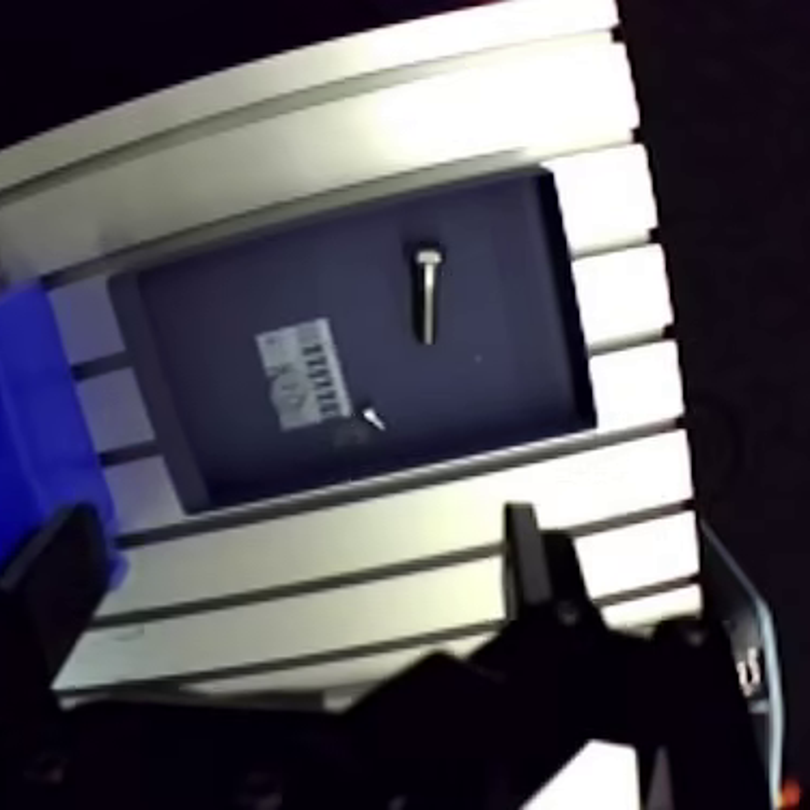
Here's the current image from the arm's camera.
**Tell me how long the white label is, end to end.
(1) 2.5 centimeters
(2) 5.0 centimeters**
(2) 5.0 centimeters

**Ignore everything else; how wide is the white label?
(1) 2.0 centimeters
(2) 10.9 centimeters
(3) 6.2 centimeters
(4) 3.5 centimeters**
(4) 3.5 centimeters

